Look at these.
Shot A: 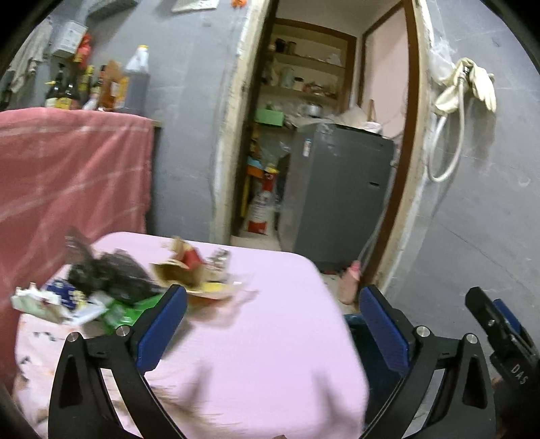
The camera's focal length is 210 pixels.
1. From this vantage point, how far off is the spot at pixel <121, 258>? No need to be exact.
0.19 m
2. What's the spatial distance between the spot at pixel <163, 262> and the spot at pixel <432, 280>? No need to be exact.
0.88 m
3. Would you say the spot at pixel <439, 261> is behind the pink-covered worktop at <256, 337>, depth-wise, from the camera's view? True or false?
true
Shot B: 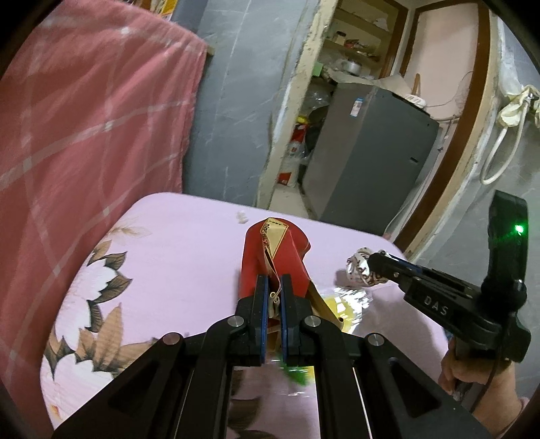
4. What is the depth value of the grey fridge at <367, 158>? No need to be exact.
0.87 m
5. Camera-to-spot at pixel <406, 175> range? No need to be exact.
0.92 m
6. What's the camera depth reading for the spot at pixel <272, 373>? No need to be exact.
0.13 m
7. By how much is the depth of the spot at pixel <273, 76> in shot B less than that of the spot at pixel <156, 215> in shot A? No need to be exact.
0.24 m
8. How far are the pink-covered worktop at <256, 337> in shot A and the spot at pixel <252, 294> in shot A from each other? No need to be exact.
0.08 m
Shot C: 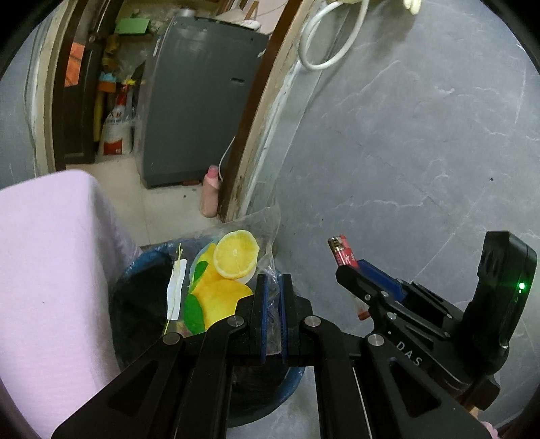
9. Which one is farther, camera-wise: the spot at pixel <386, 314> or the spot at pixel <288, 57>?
the spot at pixel <288, 57>
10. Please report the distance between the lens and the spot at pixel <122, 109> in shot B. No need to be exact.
0.15 m
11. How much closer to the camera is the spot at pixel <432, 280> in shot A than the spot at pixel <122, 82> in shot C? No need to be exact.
0.23 m
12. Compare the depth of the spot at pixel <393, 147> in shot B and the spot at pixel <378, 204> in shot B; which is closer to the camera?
the spot at pixel <393, 147> in shot B
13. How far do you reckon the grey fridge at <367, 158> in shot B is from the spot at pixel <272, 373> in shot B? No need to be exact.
0.98 m
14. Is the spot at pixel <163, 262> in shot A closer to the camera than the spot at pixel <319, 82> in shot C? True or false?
true
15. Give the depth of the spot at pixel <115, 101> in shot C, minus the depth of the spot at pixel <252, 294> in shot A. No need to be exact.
0.56 m
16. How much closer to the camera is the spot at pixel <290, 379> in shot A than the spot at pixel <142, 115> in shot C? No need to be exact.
0.60 m
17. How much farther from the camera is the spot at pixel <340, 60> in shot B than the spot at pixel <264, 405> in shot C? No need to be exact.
1.05 m
